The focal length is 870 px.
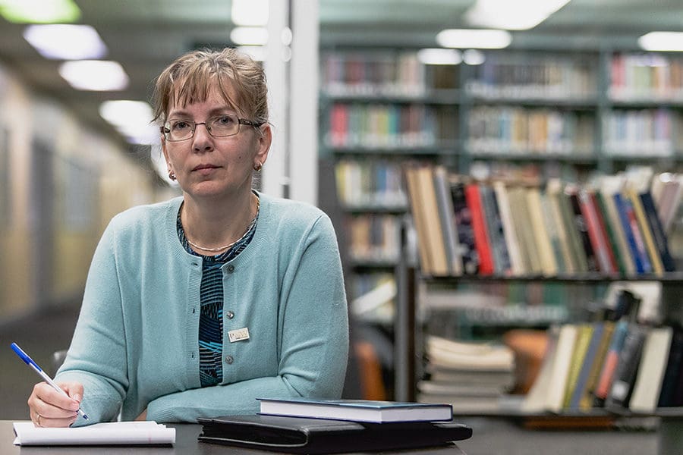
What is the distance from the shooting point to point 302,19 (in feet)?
9.93

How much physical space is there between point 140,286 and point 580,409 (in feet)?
5.81

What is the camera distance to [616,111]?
627 centimetres

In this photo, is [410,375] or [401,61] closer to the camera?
[410,375]

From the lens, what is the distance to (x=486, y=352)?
2945mm

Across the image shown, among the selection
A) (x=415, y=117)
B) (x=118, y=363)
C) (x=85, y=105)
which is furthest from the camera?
(x=415, y=117)

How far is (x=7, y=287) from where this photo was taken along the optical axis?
3.51 m

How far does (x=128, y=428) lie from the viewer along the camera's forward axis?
1.12 metres

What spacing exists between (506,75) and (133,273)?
504 cm

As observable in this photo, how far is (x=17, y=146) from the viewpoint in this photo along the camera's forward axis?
12.2ft

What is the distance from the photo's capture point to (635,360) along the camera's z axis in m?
2.79

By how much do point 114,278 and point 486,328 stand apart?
4.95 metres

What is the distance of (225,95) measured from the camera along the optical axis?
1.48m

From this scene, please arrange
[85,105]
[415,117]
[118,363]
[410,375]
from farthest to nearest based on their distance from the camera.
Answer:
1. [415,117]
2. [85,105]
3. [410,375]
4. [118,363]

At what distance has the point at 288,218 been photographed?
5.15ft

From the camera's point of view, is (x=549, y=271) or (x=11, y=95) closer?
(x=549, y=271)

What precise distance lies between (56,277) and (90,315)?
259 centimetres

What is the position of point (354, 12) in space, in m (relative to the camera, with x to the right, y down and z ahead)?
(0.10, -1.61, 6.55)

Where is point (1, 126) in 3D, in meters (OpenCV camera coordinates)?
(-1.52, -0.45, 3.92)

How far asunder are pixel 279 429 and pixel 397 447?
0.50 feet

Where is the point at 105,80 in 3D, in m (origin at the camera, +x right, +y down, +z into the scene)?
(-0.97, -0.61, 3.60)

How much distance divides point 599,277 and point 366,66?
12.1 ft

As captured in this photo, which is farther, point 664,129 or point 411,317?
point 664,129
